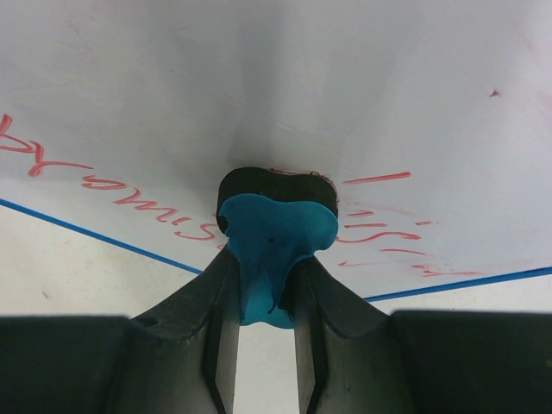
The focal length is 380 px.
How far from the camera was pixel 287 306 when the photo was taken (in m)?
0.13

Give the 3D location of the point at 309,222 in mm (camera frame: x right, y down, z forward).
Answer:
(10, 5, 112)

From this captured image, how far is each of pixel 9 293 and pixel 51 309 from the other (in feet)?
0.08

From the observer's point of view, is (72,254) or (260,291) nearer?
(260,291)

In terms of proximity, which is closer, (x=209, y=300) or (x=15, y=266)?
(x=209, y=300)

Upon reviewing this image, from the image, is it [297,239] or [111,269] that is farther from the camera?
[111,269]

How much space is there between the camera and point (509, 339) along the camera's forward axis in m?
0.03

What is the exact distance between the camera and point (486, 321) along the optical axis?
3.4 cm

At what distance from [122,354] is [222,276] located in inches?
2.69

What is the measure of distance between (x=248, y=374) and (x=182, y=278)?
100 mm

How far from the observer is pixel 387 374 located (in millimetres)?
42

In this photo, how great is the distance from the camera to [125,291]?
232 mm

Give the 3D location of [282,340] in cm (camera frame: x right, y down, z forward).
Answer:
(0.5, 9.8, 27.4)

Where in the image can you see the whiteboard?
[127, 70]

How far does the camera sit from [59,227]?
20.6 cm

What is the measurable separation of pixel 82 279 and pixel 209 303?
0.17 m

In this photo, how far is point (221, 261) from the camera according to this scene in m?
0.12

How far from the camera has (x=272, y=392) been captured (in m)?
0.29
